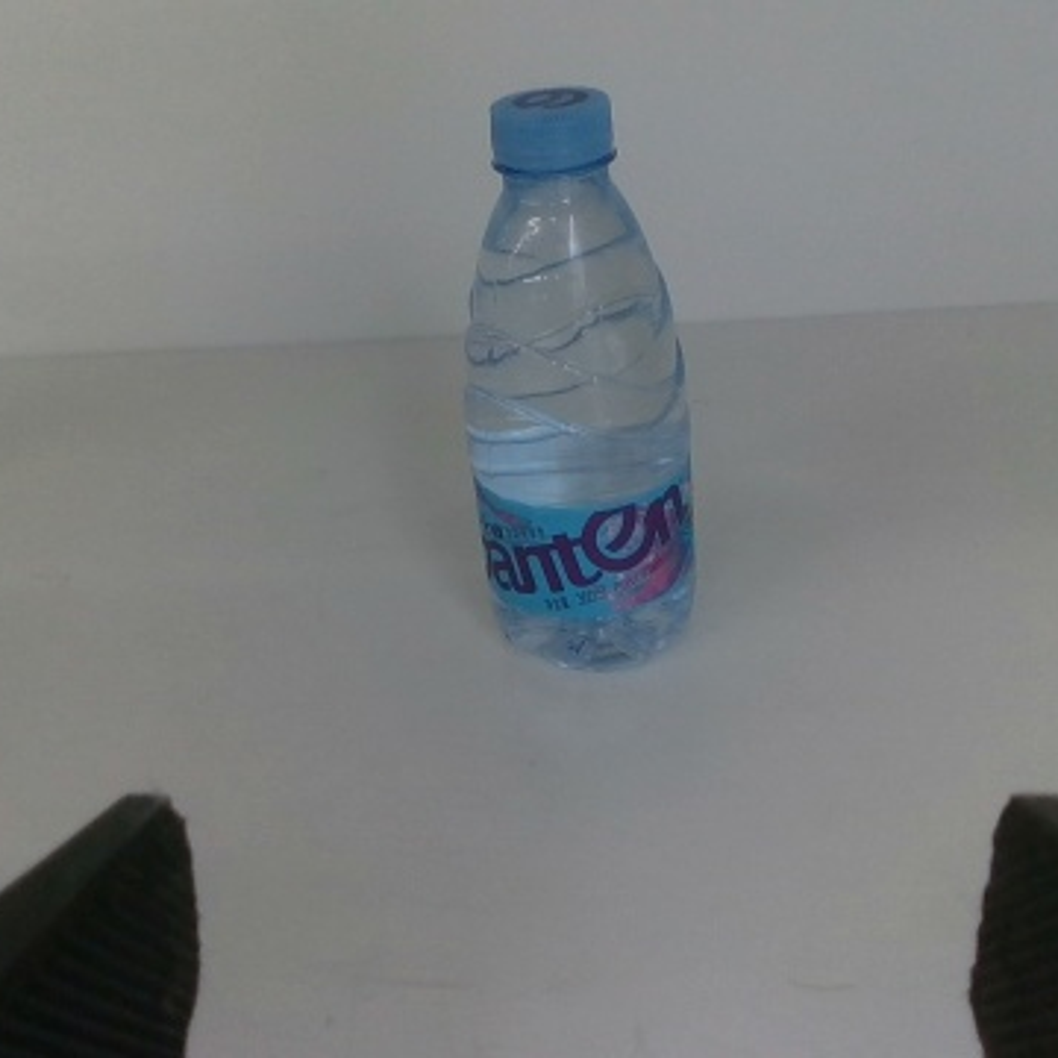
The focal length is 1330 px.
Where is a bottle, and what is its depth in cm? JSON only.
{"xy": [574, 401], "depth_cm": 35.6}
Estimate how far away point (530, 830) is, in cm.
35.5
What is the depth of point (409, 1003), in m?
0.311
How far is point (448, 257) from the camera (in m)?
0.637
